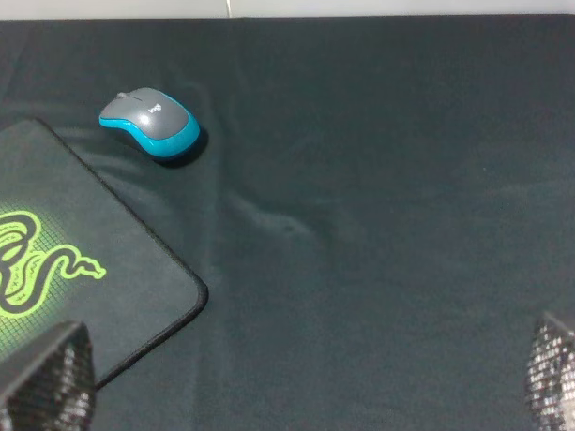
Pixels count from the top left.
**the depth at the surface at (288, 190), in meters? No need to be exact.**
Approx. 0.46m.

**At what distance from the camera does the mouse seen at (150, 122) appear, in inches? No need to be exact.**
Approx. 18in.

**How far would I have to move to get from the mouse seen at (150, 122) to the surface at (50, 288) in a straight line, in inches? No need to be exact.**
Approx. 6in.

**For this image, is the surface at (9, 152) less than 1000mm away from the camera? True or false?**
True.

